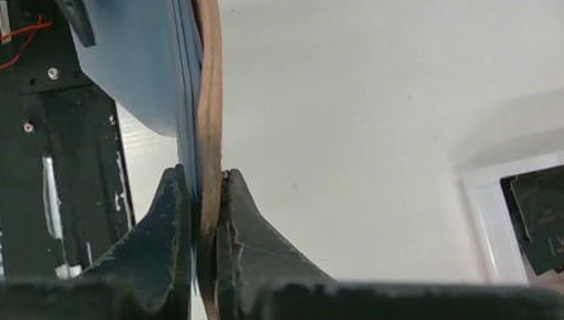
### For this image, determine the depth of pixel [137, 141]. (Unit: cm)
The camera is 47.8 centimeters from pixel [137, 141].

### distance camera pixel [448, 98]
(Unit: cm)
Depth: 52.7 centimeters.

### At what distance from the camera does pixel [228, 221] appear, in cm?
Depth: 10.5 centimeters.

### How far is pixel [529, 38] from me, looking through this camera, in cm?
54.6 centimeters, roughly.

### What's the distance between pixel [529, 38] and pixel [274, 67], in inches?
The distance is about 9.7 inches.

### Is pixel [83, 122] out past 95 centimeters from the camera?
nope

